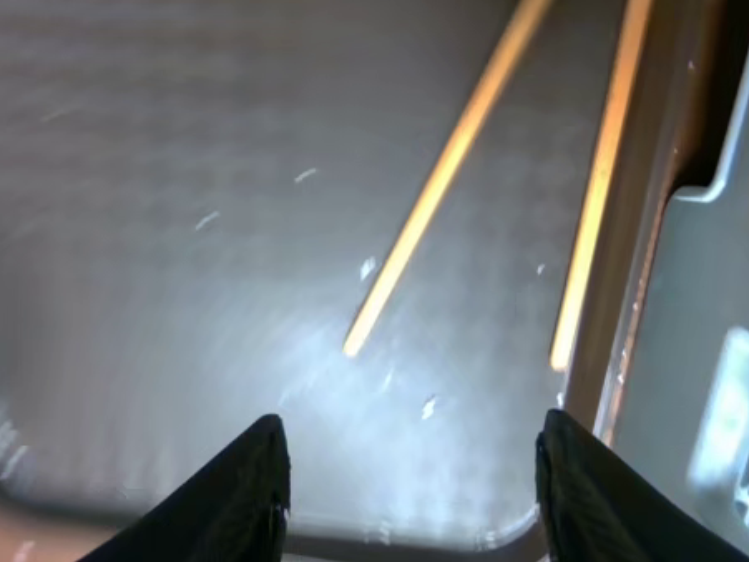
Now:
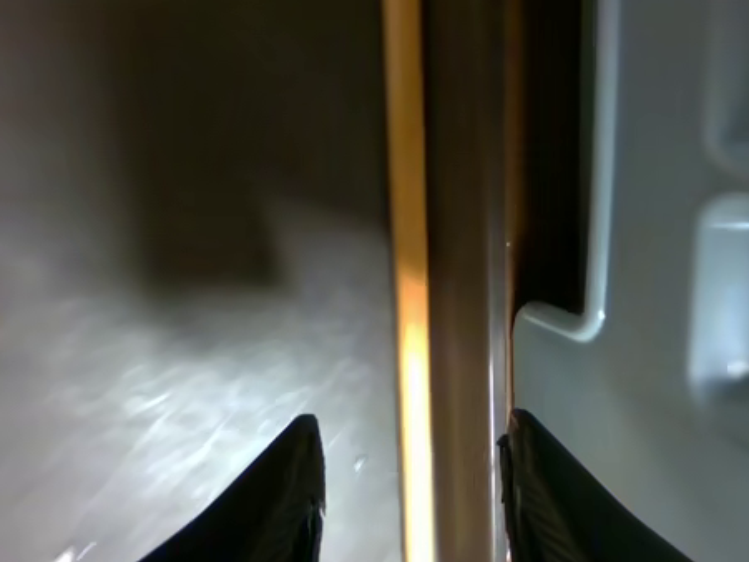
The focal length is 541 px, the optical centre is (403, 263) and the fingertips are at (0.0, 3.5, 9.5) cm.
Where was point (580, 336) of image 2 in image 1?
[706, 198]
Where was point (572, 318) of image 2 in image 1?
[704, 188]
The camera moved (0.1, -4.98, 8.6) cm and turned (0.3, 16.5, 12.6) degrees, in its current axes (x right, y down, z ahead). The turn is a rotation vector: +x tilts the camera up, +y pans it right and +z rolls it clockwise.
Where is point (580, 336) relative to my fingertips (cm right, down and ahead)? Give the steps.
Same point in image 1: (706, 198)
Lens distortion: small
Without the rotation = (706, 198) rotated by (-0.3, -16.5, -12.6) degrees = (508, 165)
Parallax in y = 165 - 336 = -171 px
Pixels from centre = 165 - 263 = -98 px
Depth = (focal length * move down - pixels from centre * move ahead) / parallax = (541 * (-4.98) - (-98) * 8.6) / (-171) = (-2694.18 - (-842.8)) / (-171) = -1851.38 / (-171) = 10.8 cm
Right of the camera = (x - centre x) * depth / focal length = (580 - 403) * 10.8 / 541 = 3.5 cm
Down from the camera = (y - centre y) * depth / focal length = (336 - 263) * 10.8 / 541 = 1.5 cm
From the fingertips = (right, down, depth) - fingertips = (3.5, 1.5, 10.8) - (0.0, 3.5, 9.5) = (3.5, -2.0, 1.3) cm
If I closed now, would that point be between the fingertips? no
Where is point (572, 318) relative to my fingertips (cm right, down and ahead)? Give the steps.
Same point in image 1: (704, 188)
Lens distortion: small
Without the rotation = (704, 188) rotated by (-0.3, -16.5, -12.6) degrees = (505, 157)
Parallax in y = 157 - 318 = -161 px
Pixels from centre = 157 - 263 = -106 px
Depth = (focal length * move down - pixels from centre * move ahead) / parallax = (541 * (-4.98) - (-106) * 8.6) / (-161) = (-2694.18 - (-911.6)) / (-161) = -1782.58 / (-161) = 11.1 cm
Right of the camera = (x - centre x) * depth / focal length = (572 - 403) * 11.1 / 541 = 3.5 cm
Down from the camera = (y - centre y) * depth / focal length = (318 - 263) * 11.1 / 541 = 1.1 cm
From the fingertips = (right, down, depth) - fingertips = (3.5, 1.1, 11.1) - (0.0, 3.5, 9.5) = (3.5, -2.4, 1.6) cm
If I closed now, would that point be between the fingertips? no
